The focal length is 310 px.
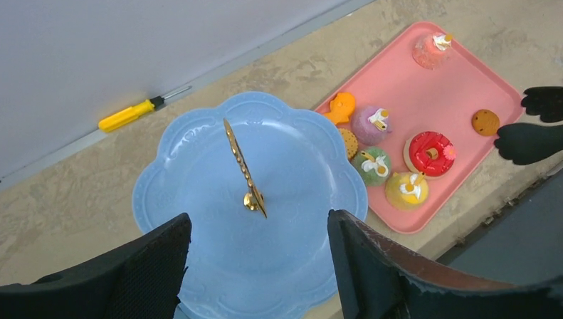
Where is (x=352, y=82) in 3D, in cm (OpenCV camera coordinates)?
(11.0, -11.9, 47.9)

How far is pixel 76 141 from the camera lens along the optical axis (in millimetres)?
448

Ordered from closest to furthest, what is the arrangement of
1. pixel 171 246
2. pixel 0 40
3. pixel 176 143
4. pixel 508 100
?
pixel 171 246, pixel 176 143, pixel 0 40, pixel 508 100

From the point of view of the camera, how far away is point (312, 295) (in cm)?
19.5

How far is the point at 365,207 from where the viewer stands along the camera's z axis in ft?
0.680

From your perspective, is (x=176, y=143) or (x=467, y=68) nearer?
(x=176, y=143)

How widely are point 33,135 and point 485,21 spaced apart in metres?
0.728

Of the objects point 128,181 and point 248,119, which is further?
point 128,181

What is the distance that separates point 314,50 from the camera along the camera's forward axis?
1.638ft

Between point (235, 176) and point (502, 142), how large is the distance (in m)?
0.253

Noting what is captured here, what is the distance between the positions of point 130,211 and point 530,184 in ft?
1.883

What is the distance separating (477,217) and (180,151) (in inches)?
16.46

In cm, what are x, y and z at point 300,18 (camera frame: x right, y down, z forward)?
(3.2, -23.6, 51.7)

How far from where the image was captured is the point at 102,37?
346 mm

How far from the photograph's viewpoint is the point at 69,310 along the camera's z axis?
0.062 metres

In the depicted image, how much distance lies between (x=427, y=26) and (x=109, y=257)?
57.4 centimetres

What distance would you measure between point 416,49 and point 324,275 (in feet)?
1.401

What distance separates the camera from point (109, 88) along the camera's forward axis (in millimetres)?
414

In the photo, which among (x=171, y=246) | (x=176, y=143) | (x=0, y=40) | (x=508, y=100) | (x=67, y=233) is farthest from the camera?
(x=508, y=100)

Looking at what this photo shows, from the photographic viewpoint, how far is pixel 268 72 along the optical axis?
48.3 centimetres

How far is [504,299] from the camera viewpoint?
43 millimetres

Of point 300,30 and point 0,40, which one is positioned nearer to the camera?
point 0,40

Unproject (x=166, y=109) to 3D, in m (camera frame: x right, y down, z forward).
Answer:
(-0.173, -0.076, 0.461)
